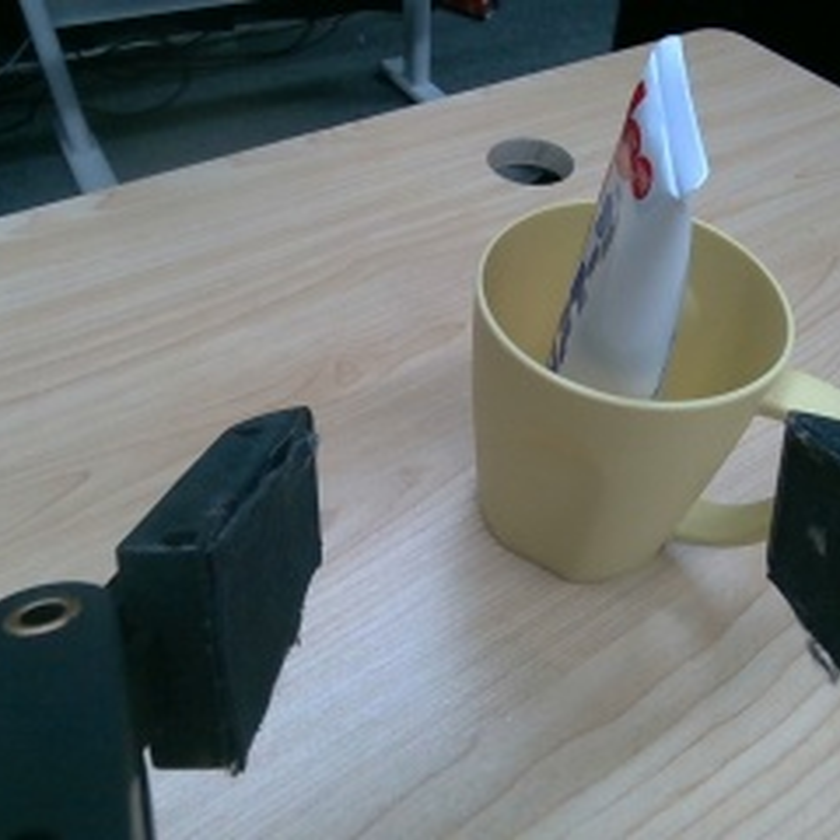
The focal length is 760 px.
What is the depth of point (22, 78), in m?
1.69
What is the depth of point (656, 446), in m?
0.19
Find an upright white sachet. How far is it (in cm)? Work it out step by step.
Position in the image: (635, 225)
Edge pixels: (600, 390), (689, 81)
Apparent size = √((689 − 600)² + (390 − 81)²) = 322 px
Actual size ≈ 7.3 cm
Distance = focal length × actual size ÷ apparent size = 760 × 7.3 ÷ 322 = 17.2 cm
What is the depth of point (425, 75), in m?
1.76
